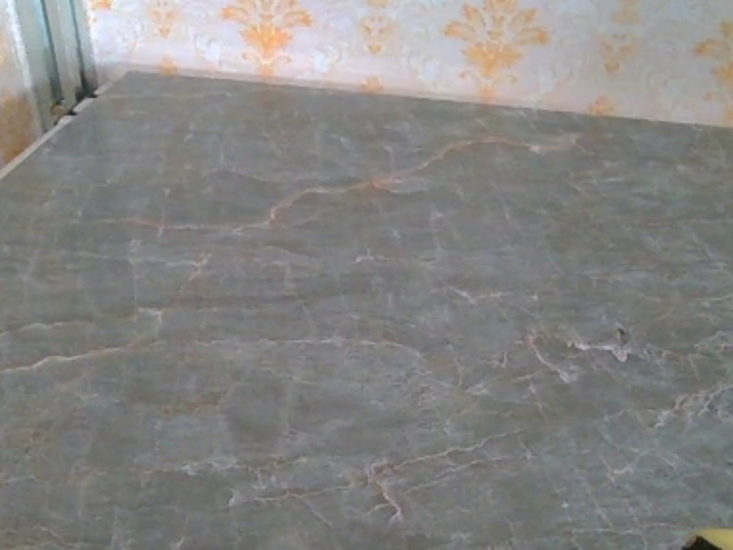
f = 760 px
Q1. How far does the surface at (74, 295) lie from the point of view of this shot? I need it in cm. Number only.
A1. 30.0

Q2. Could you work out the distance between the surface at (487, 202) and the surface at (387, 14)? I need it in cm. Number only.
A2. 16.2

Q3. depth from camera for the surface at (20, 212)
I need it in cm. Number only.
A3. 35.1

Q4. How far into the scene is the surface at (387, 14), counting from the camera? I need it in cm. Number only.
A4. 46.7

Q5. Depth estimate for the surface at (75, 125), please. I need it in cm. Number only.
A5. 42.8

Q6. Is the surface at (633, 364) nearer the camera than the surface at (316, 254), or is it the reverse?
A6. surface at (633, 364)

